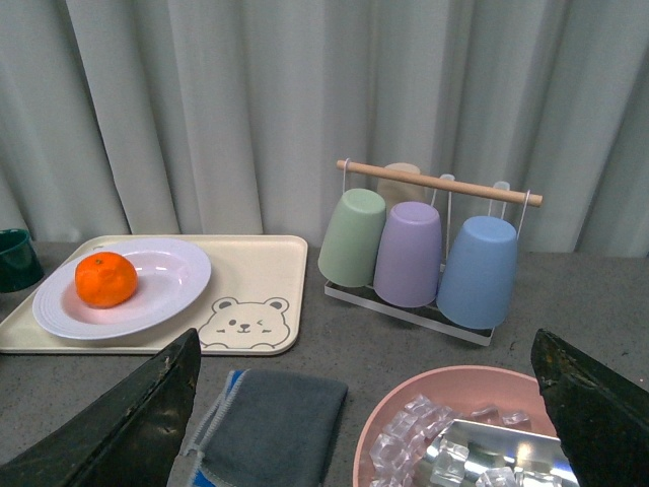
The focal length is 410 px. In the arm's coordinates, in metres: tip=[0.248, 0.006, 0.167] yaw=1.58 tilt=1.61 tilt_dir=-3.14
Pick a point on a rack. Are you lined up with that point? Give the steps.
Rack: at (438, 182)
Where the gripper would land if it went straight down: below the picture
Error right in the picture ≈ 0.126 m
Error up in the picture ≈ 0.390 m
Picture right, in the arm's axes = (cos(yaw), sin(yaw)) = (cos(1.58), sin(1.58)) = (-0.009, 1.000)
Picture up, in the arm's axes = (-sin(yaw), cos(yaw)) = (-1.000, -0.009)
Move = error right × picture right + error up × picture up = 0.126 × (-0.009, 1.000) + 0.390 × (-1.000, -0.009) = (-0.391, 0.122) m
Target = tip + move = (0.248, 0.006) + (-0.391, 0.122) = (-0.143, 0.128) m
Length of the move = √((-0.391)² + 0.122²) = 0.410 m
Lined up (within 0.02 m)? 0.410 ≥ 0.02, so no
